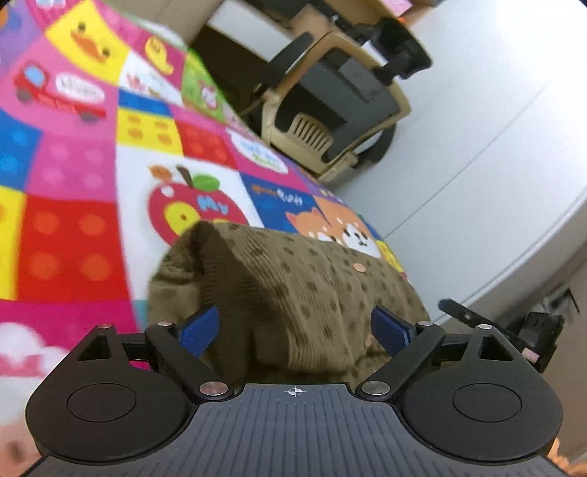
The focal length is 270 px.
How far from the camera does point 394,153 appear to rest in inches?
42.41

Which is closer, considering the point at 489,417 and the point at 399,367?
the point at 489,417

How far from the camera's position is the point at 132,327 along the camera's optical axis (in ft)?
0.53

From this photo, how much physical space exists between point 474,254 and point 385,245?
0.989 ft

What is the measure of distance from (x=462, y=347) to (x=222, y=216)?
11.09 inches

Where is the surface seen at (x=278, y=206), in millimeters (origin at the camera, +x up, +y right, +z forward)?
(58, -25, 426)

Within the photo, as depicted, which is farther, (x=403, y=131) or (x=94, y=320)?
(x=403, y=131)

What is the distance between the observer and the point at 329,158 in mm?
1112

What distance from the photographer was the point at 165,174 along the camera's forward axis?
0.28 m

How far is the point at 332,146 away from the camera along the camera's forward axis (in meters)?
1.08

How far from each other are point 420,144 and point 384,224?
36.7cm

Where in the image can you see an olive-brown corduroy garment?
(294, 279)

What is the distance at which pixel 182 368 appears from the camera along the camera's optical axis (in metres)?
0.07

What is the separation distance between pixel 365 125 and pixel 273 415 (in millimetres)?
1150

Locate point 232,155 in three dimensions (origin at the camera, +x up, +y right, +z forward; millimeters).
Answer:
(143, -100, 423)

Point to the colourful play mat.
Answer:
(73, 234)

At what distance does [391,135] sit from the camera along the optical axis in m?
1.07

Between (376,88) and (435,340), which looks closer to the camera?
(435,340)

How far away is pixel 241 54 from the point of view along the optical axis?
1155 millimetres
